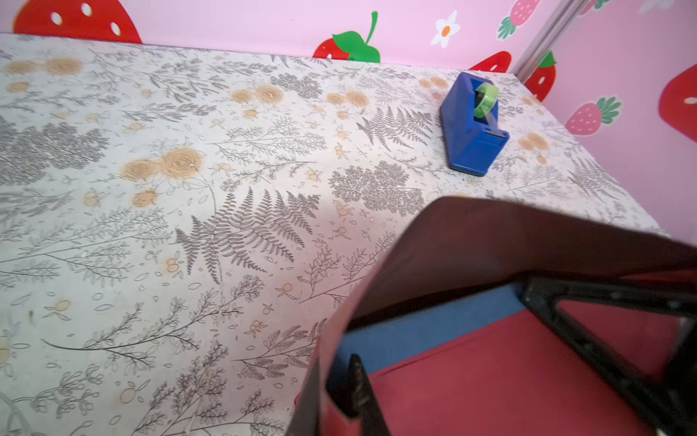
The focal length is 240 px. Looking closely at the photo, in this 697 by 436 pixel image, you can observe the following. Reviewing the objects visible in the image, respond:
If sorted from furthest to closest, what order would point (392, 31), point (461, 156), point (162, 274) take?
point (392, 31), point (461, 156), point (162, 274)

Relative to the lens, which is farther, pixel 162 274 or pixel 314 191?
pixel 314 191

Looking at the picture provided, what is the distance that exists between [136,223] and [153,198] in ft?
0.102

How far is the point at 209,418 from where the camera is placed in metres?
0.181

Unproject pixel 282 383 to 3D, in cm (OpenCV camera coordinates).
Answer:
(-4.5, 11.8, 20.1)

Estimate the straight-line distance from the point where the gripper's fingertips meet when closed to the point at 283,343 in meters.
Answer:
0.137

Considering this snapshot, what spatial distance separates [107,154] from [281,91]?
24.1cm

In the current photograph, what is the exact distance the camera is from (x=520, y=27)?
1.857 ft

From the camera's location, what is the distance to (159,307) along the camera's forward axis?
0.210 m

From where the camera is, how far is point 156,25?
39.4 centimetres

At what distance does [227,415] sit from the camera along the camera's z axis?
184 millimetres

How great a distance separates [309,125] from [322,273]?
22.0 cm

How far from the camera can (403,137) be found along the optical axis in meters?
0.396

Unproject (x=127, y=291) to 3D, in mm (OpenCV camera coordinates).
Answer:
(-182, 50, 211)

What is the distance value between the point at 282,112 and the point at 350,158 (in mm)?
125

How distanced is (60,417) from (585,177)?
73.7cm

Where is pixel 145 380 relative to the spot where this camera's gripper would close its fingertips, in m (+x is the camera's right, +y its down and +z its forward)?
(-0.145, 0.056, 0.090)

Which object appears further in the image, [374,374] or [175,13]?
[175,13]

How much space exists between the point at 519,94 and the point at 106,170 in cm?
77.8

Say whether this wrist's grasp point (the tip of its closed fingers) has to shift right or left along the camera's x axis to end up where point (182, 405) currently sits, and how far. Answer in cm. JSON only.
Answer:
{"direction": "left", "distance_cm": 11.6}

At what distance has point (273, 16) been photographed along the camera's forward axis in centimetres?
42.5

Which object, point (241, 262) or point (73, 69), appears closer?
point (241, 262)

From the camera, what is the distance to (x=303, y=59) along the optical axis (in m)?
0.449

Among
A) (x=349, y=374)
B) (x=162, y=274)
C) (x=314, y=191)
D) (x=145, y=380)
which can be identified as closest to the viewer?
(x=349, y=374)

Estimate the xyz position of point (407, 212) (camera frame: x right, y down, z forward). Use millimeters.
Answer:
(90, -21, 319)

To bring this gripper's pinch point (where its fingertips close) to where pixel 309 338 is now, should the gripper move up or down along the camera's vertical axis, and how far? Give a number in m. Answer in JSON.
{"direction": "down", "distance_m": 0.042}

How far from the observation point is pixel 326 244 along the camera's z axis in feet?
0.893
